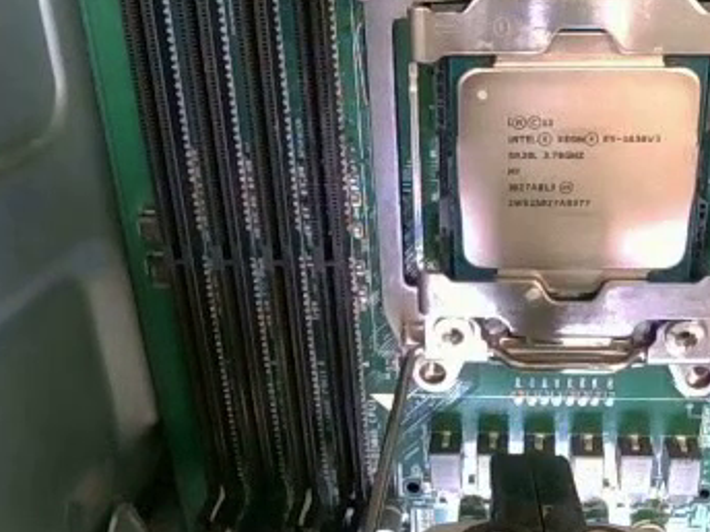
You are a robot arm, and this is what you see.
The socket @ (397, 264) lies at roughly 6.4 in from the camera.
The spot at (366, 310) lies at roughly 6.7 in from the camera.
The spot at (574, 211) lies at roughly 5.7 in from the camera.
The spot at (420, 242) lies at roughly 6.2 in from the camera.
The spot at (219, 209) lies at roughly 6.5 in from the camera.
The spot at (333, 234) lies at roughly 6.4 in from the camera.
